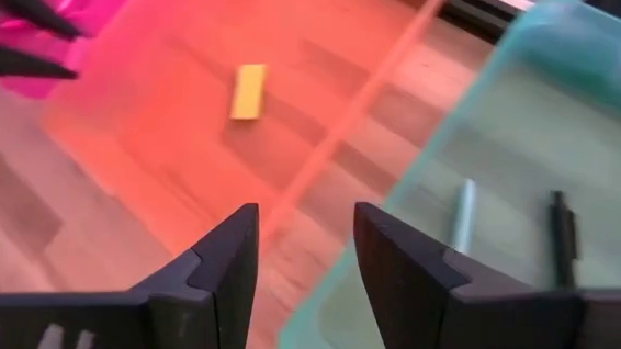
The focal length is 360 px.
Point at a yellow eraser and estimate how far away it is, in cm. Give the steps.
Pixel: (246, 105)
Opposite edges: (244, 119), (251, 64)
Span in the image = sqrt((251 - 244)^2 + (119 - 64)^2) = 55 px
Actual span ≈ 4.7 cm
Depth = focal length * actual span / span in the image = 360 * 4.7 / 55 = 30.8 cm
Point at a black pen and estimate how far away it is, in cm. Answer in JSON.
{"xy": [563, 228], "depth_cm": 22.1}
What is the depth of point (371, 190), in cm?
25.9
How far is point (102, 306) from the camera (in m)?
0.035
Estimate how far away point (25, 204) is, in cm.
31.8
